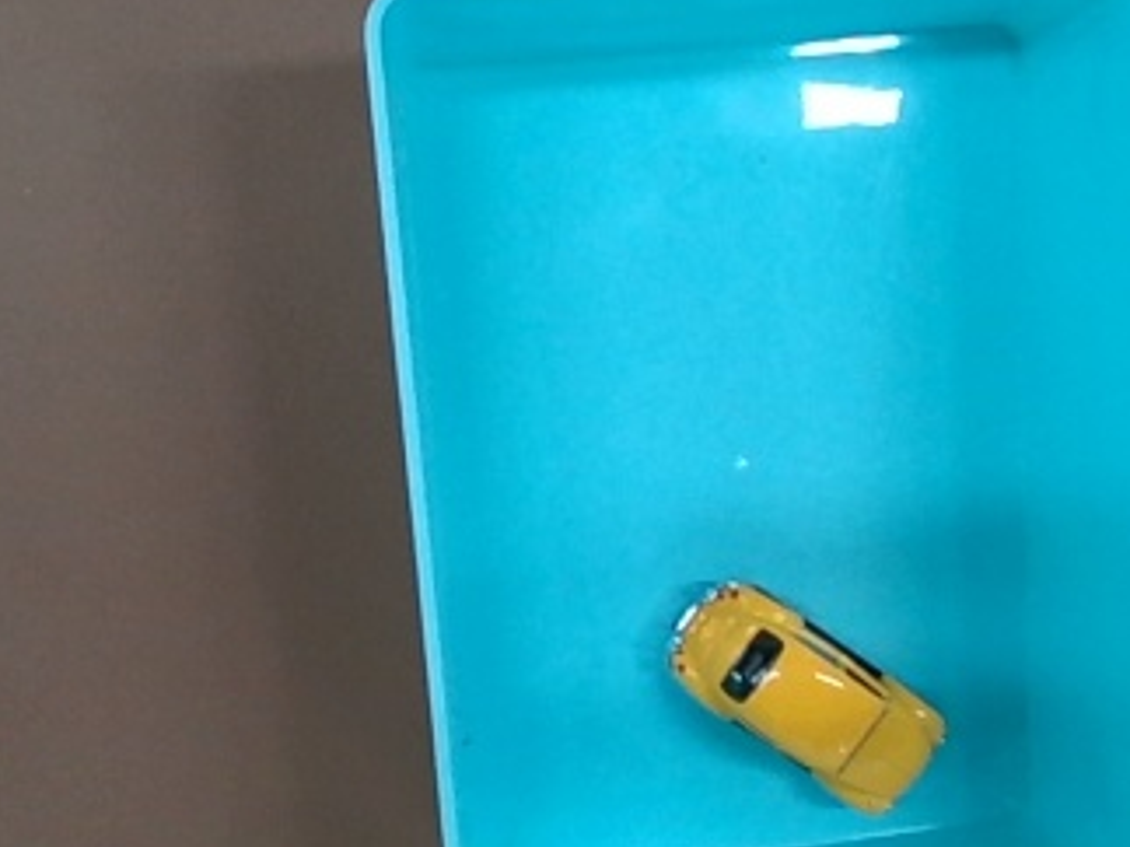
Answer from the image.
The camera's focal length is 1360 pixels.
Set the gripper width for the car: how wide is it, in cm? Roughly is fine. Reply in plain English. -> It's about 4 centimetres across.
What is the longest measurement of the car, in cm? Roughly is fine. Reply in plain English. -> Roughly 10 centimetres.
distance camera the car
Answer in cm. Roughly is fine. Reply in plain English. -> Roughly 48 centimetres.
